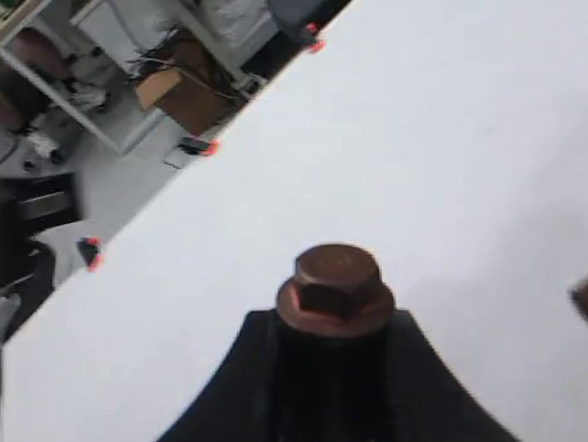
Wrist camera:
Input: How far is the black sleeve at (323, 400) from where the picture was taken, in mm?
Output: 105 millimetres
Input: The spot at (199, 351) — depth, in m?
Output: 0.477 metres
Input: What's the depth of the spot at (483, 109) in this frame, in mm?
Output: 431 millimetres
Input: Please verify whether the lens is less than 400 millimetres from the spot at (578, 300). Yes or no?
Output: yes
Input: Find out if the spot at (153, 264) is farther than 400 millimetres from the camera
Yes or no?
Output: yes
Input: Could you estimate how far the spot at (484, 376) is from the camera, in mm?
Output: 315 millimetres
